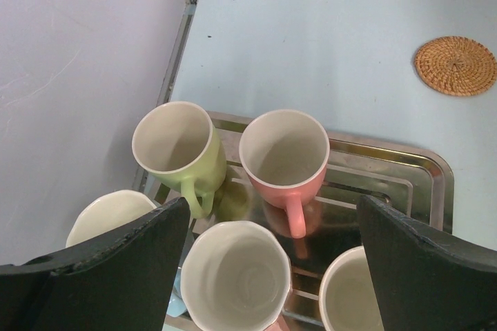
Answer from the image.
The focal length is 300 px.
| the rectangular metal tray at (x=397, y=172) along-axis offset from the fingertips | 0.140 m |
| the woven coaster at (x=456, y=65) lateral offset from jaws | right 0.255 m |
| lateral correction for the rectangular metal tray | right 0.149 m |
